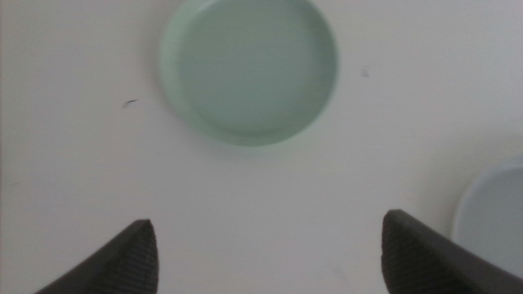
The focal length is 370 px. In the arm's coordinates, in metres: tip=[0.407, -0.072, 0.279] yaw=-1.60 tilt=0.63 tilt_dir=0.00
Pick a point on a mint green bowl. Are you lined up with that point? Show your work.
Mint green bowl: at (249, 69)
Where the gripper would land if lowered straight down: (278, 240)
Offset right in the image ≈ -0.021 m
Offset up in the image ≈ 0.184 m
Image right, in the arm's axes = (cos(yaw), sin(yaw)) = (cos(-1.60), sin(-1.60)) = (-0.029, -1.000)
Image up, in the arm's axes = (-sin(yaw), cos(yaw)) = (1.000, -0.029)
Move = offset right × image right + offset up × image up = -0.021 × (-0.029, -1.000) + 0.184 × (1.000, -0.029) = (0.185, 0.016) m
Target = tip + move = (0.407, -0.072) + (0.185, 0.016) = (0.592, -0.056) m
Length of the move = √(0.185² + 0.016²) = 0.186 m
Lined up (within 0.02 m)? 0.186 ≥ 0.02, so no
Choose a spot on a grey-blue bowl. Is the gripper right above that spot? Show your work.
Grey-blue bowl: at (494, 216)
Where the gripper would land if lowered straight down: (278, 240)
Offset right in the image ≈ 0.210 m
Offset up in the image ≈ 0.014 m
Image right, in the arm's axes = (cos(yaw), sin(yaw)) = (cos(-1.60), sin(-1.60)) = (-0.029, -1.000)
Image up, in the arm's axes = (-sin(yaw), cos(yaw)) = (1.000, -0.029)
Move = offset right × image right + offset up × image up = 0.210 × (-0.029, -1.000) + 0.014 × (1.000, -0.029) = (0.008, -0.210) m
Target = tip + move = (0.407, -0.072) + (0.008, -0.210) = (0.415, -0.282) m
Length of the move = √(0.008² + (-0.210)²) = 0.210 m
Lined up (within 0.02 m)? 0.210 ≥ 0.02, so no
